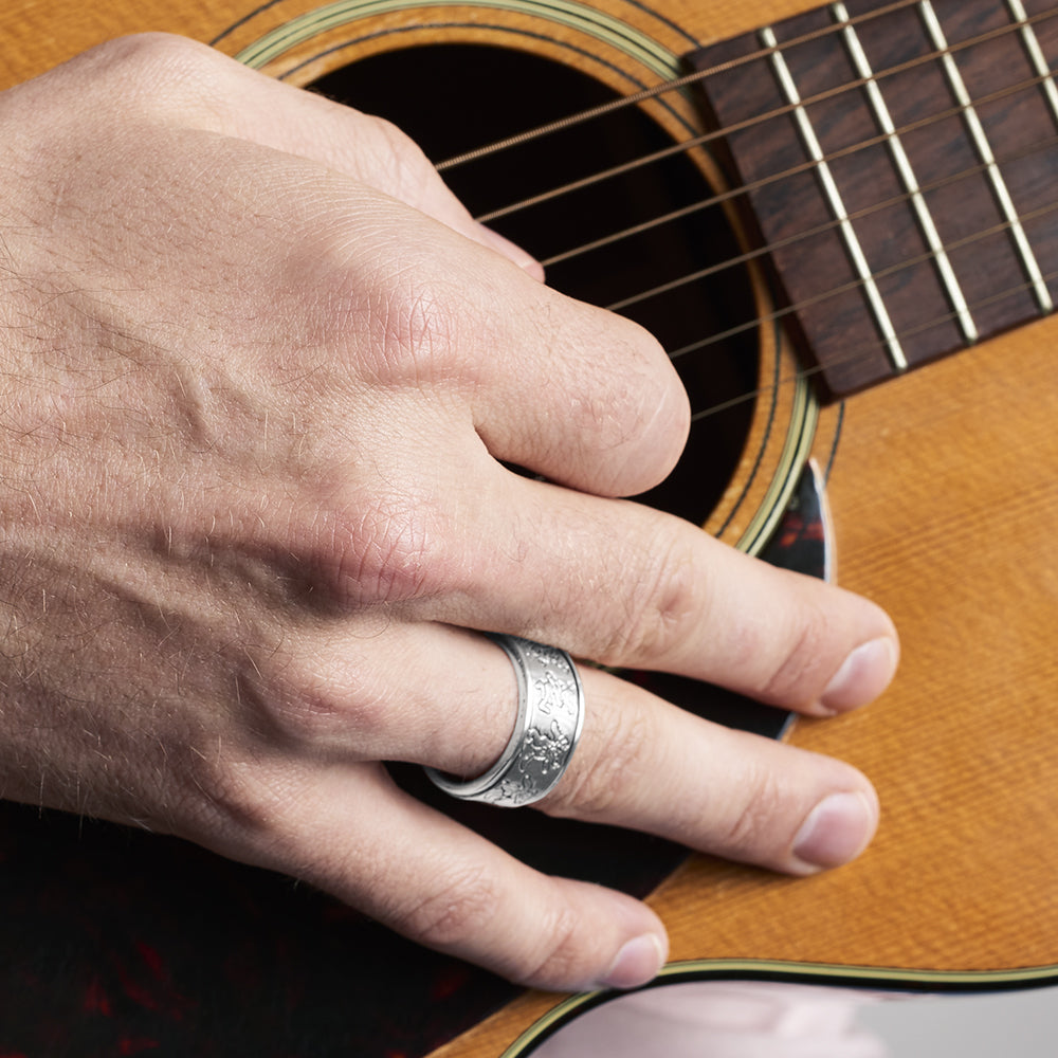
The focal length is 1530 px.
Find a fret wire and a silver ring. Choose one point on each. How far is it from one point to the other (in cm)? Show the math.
Fret wire: at (836, 204), depth: about 23.2 cm
Silver ring: at (530, 731), depth: about 19.5 cm
Difference in the image plane: about 8.8 cm
Depth difference = 23.2 - 19.5 = 3.7 cm
Distance = sqrt(difference in the image plane^2 + depth difference^2) = sqrt(8.8^2 + 3.7^2) = 9.5 cm
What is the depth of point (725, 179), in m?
0.236
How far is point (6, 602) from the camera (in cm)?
18.4
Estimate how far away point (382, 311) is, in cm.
18.0
